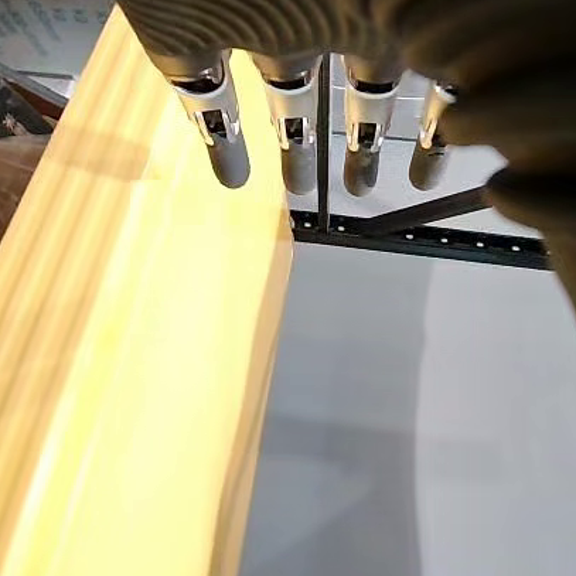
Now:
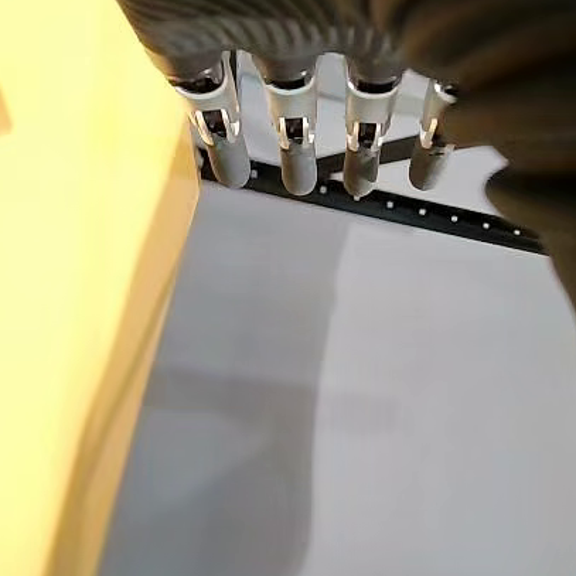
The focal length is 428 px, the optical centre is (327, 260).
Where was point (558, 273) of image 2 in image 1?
on the gripper
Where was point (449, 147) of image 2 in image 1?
on the gripper
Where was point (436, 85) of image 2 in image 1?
on the gripper
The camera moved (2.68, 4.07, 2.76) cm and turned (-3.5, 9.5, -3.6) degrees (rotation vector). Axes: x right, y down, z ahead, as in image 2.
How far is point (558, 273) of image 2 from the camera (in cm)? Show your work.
Same point in image 1: it moves with the camera, so can't triangulate
Depth by eye ≈ 6.3 cm
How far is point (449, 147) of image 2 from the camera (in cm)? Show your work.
Same point in image 1: it moves with the camera, so can't triangulate
Depth by eye ≈ 14.6 cm
